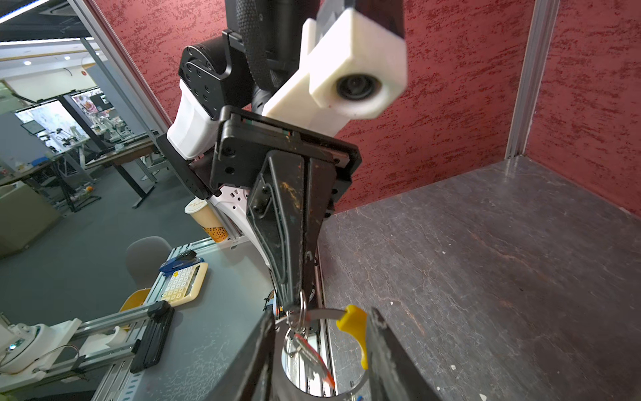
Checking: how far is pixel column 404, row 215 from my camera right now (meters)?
0.687 meters
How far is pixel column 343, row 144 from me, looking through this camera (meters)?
0.167 meters
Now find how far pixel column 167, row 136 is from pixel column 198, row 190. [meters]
0.096 meters
